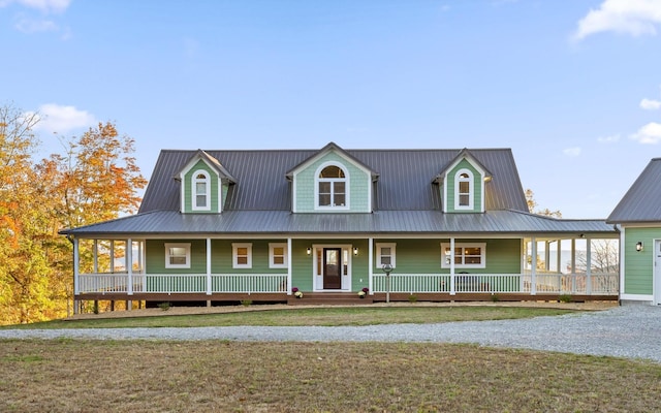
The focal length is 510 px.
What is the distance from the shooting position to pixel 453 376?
734cm

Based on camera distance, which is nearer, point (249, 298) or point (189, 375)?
point (189, 375)

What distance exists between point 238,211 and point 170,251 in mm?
3321

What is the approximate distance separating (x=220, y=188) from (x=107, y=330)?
10469 millimetres

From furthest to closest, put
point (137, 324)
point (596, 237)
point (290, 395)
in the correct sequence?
point (596, 237), point (137, 324), point (290, 395)

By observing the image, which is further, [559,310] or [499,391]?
[559,310]

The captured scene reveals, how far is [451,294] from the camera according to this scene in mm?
19828

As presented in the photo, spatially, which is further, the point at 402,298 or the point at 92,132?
the point at 92,132

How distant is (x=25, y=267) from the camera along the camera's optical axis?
90.7 ft

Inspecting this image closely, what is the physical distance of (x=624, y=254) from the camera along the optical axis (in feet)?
60.7

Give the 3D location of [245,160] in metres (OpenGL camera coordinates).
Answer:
(-4.15, 2.24, -24.95)

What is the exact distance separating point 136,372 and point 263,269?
1428 cm

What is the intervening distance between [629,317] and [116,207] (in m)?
26.4

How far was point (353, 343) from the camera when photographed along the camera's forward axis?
1014 cm

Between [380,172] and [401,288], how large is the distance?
20.2 ft

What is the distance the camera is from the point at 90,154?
97.8ft

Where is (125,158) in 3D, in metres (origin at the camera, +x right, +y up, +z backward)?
(-12.13, 2.84, -30.31)

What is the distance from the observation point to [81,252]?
95.0ft

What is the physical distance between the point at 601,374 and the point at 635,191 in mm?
14346

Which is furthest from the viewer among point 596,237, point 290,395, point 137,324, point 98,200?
point 98,200

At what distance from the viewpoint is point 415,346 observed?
9.78 m

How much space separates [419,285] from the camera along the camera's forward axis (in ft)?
67.8

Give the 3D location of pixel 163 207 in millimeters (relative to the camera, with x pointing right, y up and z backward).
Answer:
(-7544, -23, -23172)
